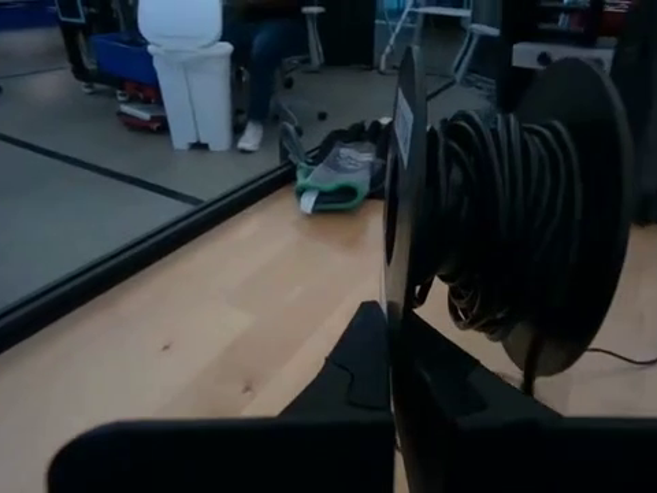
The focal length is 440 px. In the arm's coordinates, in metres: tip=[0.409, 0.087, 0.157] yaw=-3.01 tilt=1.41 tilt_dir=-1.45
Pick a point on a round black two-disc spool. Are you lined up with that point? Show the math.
Round black two-disc spool: at (512, 206)
Going straight down, the gripper lands at: (392, 327)
Gap right in the picture: about 0.022 m
Gap up in the picture: about 0.000 m
Picture right, in the arm's axes = (cos(yaw), sin(yaw)) = (cos(-3.01), sin(-3.01)) = (-0.991, -0.131)
Picture up, in the arm's axes = (-sin(yaw), cos(yaw)) = (0.131, -0.991)
Move = gap right * picture right + gap up * picture up = 0.022 * (-0.991, -0.131) + 0.000 * (0.131, -0.991) = (-0.022, -0.003) m
Goal = tip + move = (0.409, 0.087) + (-0.022, -0.003) = (0.387, 0.084) m
Distance to move = sqrt((-0.022)^2 + (-0.003)^2) = 0.022 m
Lined up (within 0.02 m)? 0.022 >= 0.02, so no
